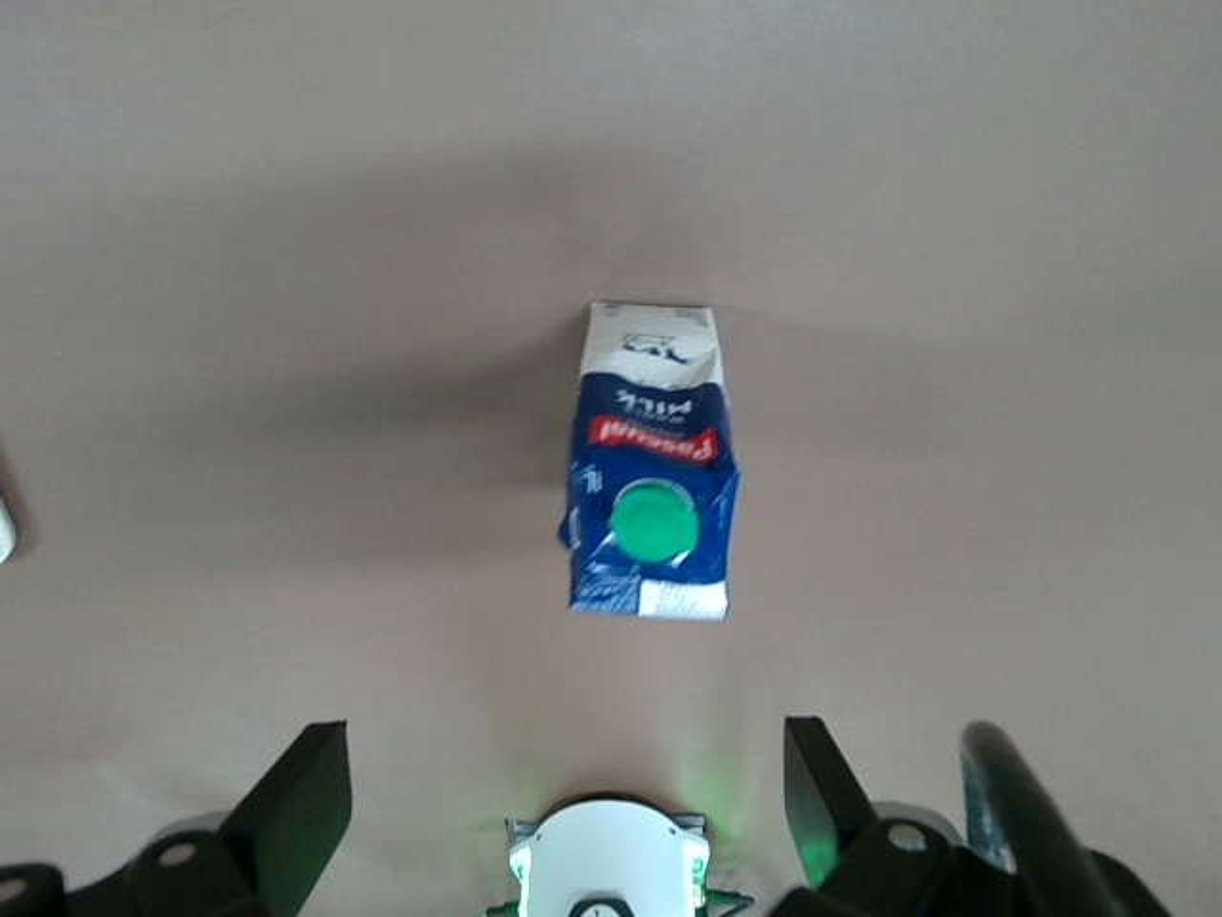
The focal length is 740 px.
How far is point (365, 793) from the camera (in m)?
0.68
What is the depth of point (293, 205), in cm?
43.5
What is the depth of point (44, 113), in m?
0.41
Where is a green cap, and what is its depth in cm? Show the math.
Position in the image: (655, 524)
Edge pixels: (610, 521), (697, 521)
Apparent size = 697 - 610 = 87 px
True size: about 3.5 cm
Depth = focal length * true size / apparent size = 740 * 3.5 / 87 = 29.8 cm
